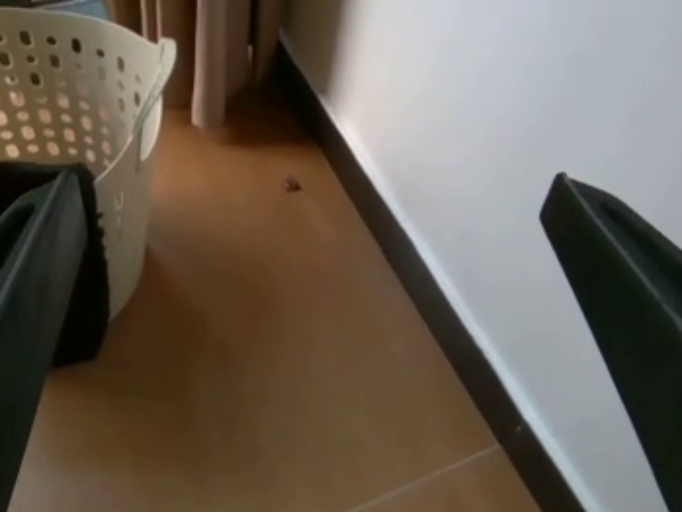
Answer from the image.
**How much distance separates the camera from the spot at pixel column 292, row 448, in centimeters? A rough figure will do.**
Roughly 83 centimeters.

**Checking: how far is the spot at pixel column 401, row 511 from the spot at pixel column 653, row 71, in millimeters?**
Around 573 millimeters, point to point.

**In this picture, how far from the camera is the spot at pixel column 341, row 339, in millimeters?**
Estimated at 909 millimeters.

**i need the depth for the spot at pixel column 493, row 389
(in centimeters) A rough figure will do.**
That's 86 centimeters.

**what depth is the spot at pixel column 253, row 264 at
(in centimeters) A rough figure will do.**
Somewhere near 94 centimeters.

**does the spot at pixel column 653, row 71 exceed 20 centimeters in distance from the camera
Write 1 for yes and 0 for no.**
1

